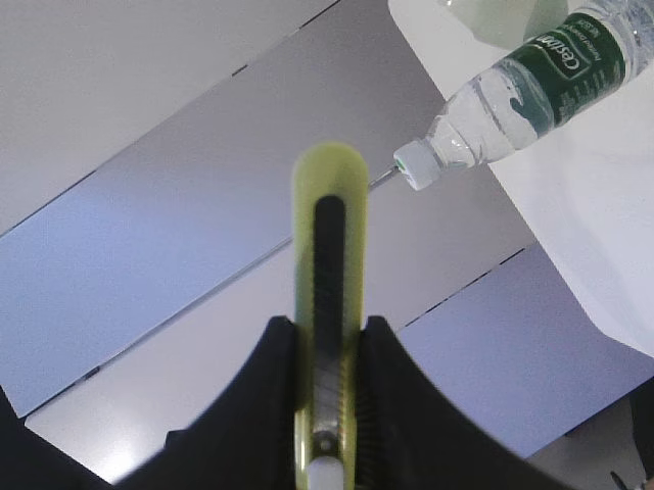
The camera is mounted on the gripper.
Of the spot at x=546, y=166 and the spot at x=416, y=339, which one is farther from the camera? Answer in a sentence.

The spot at x=416, y=339 is further.

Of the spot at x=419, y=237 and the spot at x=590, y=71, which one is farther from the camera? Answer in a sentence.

The spot at x=419, y=237 is further.

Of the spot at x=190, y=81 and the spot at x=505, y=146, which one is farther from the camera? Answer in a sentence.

The spot at x=190, y=81 is further.

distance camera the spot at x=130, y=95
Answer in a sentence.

The depth is 1.36 meters.

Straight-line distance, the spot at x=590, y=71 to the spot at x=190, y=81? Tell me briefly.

About 1.23 meters.

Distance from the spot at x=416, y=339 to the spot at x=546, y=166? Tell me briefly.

Roughly 0.94 meters.

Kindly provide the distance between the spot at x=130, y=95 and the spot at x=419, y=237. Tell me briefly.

~0.88 meters

